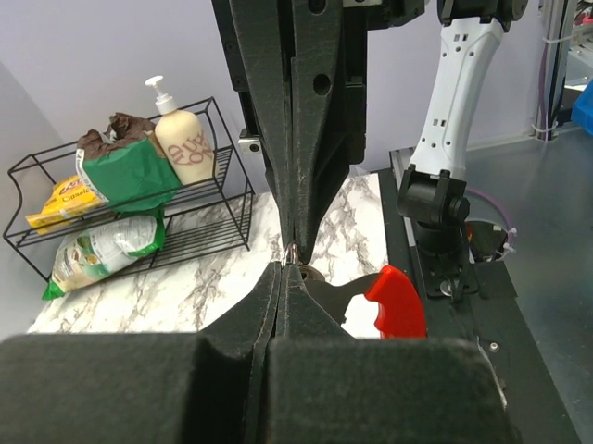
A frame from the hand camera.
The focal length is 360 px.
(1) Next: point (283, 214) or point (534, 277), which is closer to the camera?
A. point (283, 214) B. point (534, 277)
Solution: A
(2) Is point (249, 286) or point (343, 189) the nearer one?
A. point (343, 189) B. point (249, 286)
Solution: B
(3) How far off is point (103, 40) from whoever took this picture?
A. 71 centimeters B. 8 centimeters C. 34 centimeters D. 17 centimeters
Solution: A
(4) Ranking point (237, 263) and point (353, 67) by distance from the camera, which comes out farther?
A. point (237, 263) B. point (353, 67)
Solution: A
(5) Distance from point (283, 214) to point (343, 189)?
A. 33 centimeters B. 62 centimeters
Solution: B
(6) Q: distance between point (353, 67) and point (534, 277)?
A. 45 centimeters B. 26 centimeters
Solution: A
